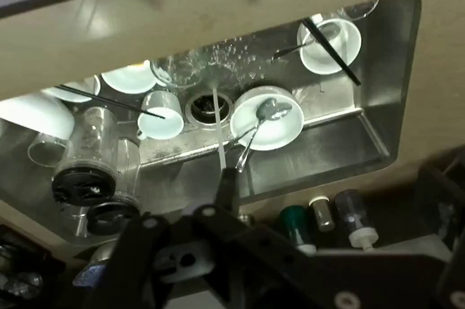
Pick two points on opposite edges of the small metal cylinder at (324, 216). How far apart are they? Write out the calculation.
True span ≈ 8.0 cm
Edges: (316, 196), (330, 230)
Apparent span = sqrt((330 - 316)^2 + (230 - 196)^2) = 37 px
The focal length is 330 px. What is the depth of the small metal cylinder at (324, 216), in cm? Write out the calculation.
Distance from the camera = focal length * true span / apparent span = 330 * 8.0 / 37 = 71.4 cm
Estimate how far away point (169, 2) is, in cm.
38.1
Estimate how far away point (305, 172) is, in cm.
76.3
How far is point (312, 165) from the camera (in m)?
0.774
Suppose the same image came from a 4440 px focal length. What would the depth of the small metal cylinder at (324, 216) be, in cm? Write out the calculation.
Distance from the camera = focal length * true span / apparent span = 4440 * 8.0 / 37 = 960.0 cm
